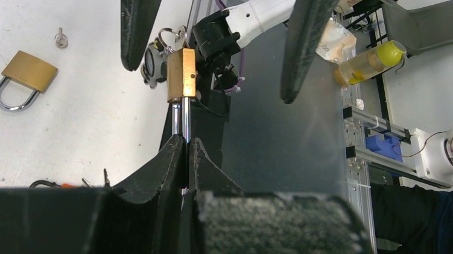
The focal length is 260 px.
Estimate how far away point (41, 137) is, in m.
0.421
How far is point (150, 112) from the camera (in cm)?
51.2
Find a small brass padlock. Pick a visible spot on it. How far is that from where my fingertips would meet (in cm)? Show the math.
Where the fingertips would meet: at (186, 142), depth ~ 14.9 cm
Small brass padlock: at (31, 71), depth ~ 42.7 cm
Ahead = object depth - fingertip depth = 42.7 - 14.9 = 27.8 cm
Right of the fingertips ~ -26.7 cm
Down from the fingertips ~ -8.5 cm
Distance = sqrt(ahead**2 + right**2 + down**2) = sqrt(27.8**2 + (-26.7)**2 + (-8.5)**2) = 39.5 cm
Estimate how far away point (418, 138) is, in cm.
79.6
